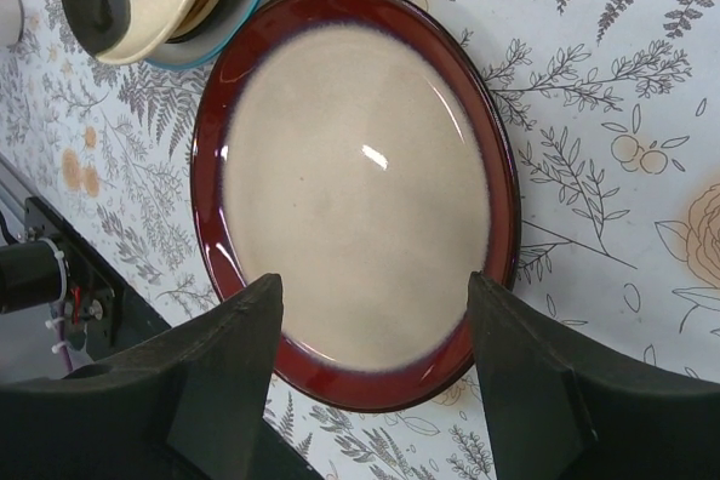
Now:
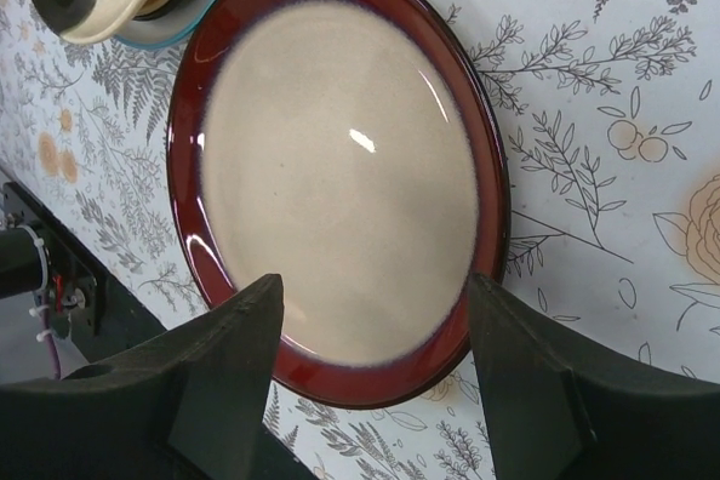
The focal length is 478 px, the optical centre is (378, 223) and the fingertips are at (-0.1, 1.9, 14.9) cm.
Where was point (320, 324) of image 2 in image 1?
[337, 331]
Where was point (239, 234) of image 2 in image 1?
[258, 244]
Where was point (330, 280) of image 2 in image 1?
[346, 288]
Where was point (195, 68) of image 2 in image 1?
[220, 87]
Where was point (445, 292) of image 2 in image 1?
[458, 299]
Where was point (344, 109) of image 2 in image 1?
[363, 126]
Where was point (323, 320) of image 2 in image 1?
[339, 327]
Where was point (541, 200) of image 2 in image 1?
[549, 210]
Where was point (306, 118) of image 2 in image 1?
[325, 134]
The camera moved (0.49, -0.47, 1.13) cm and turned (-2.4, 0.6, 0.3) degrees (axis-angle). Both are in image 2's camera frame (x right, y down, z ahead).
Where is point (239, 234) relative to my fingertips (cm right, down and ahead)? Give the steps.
In image 1: (258, 244)
Lens distortion: small
Without the rotation = (258, 244) rotated by (2.4, -0.6, -0.3) degrees = (253, 225)
Shift in x = 253 - 239 = 14 px
Pixels from centre = 253 - 378 = -125 px
Depth = (focal length * move right - pixels from centre * move ahead) / shift = (478 * 0.49 - (-125) * 1.13) / 14 = (234.22 - (-141.25)) / 14 = 375.47 / 14 = 26.8 cm
Right of the camera = (x - centre x) * depth / focal length = (239 - 378) * 26.8 / 478 = -7.8 cm
Down from the camera = (y - centre y) * depth / focal length = (234 - 223) * 26.8 / 478 = 0.6 cm
Offset = (right, down, depth) - fingertips = (-7.8, 0.6, 26.8) - (-0.1, 1.9, 14.9) = (-7.7, -1.3, 11.9) cm
Between the fingers? no
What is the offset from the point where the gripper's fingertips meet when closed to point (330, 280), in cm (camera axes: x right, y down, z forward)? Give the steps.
In image 1: (346, 288)
Lens distortion: small
Without the rotation = (346, 288) rotated by (2.4, -0.6, -0.3) degrees = (341, 268)
Shift in y = 268 - 280 = -12 px
Pixels from centre = 268 - 223 = 45 px
Depth = (focal length * move down - pixels from centre * move ahead) / shift = (478 * (-0.47) - 45 * 1.13) / (-12) = (-224.66 - 50.85) / (-12) = -275.51 / (-12) = 23.0 cm
Right of the camera = (x - centre x) * depth / focal length = (330 - 378) * 23.0 / 478 = -2.3 cm
Down from the camera = (y - centre y) * depth / focal length = (280 - 223) * 23.0 / 478 = 2.7 cm
Offset = (right, down, depth) - fingertips = (-2.3, 2.7, 23.0) - (-0.1, 1.9, 14.9) = (-2.2, 0.8, 8.1) cm
Between the fingers? no
